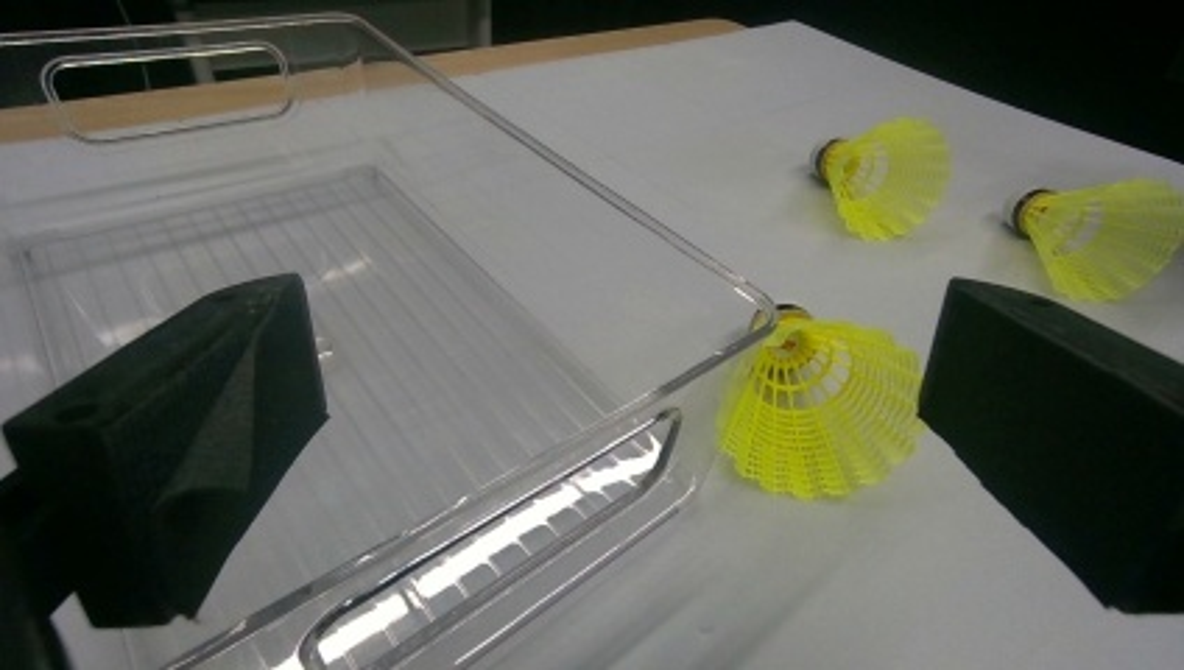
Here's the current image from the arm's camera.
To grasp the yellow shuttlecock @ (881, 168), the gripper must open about 61 millimetres.
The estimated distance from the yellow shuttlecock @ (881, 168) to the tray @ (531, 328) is 228 millimetres.
